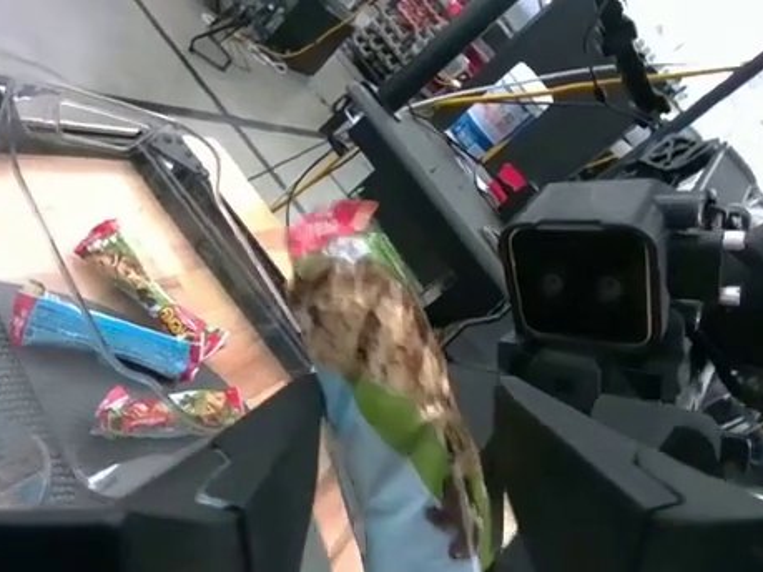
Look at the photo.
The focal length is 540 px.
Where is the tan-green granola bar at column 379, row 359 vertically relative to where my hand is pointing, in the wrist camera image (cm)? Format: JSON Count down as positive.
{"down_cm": -1.2}

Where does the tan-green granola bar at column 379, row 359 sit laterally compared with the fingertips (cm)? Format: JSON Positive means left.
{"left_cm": 0.6}

